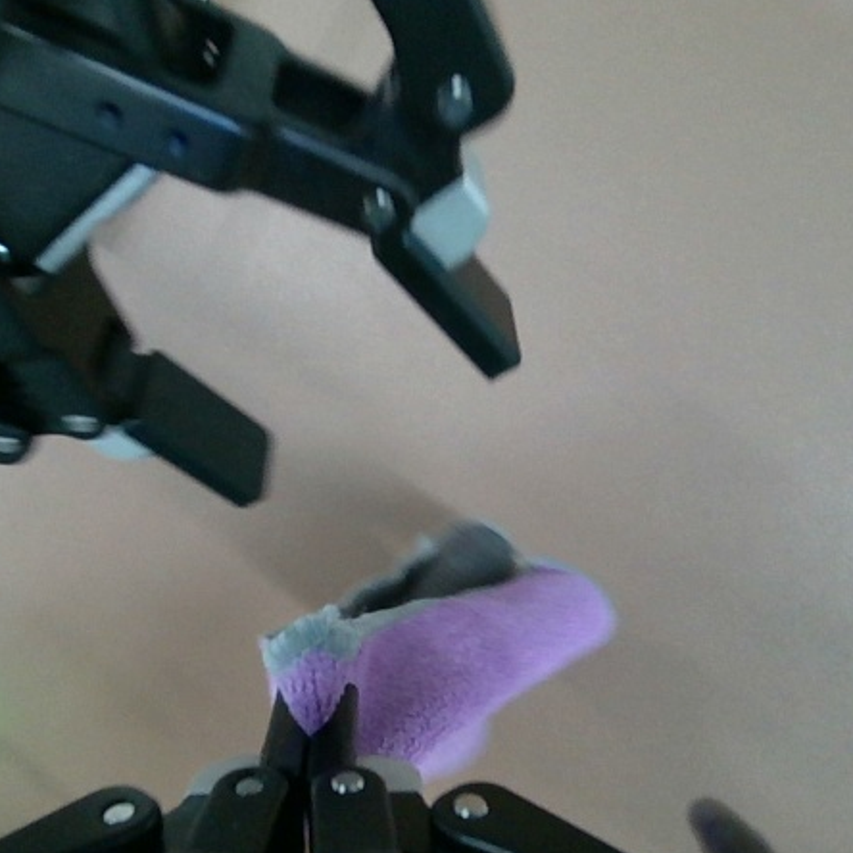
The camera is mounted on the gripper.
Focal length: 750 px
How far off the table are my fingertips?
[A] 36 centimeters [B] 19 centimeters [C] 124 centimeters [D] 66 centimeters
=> [A]
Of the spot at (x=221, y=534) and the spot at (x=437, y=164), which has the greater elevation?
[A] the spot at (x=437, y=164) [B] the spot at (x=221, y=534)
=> [A]
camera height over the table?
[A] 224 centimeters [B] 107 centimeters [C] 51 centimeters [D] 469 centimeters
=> [C]
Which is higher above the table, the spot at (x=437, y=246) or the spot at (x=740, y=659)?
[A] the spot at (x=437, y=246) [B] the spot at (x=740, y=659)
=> [A]
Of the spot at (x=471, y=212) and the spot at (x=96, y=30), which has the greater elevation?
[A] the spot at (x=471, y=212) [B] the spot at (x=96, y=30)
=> [B]
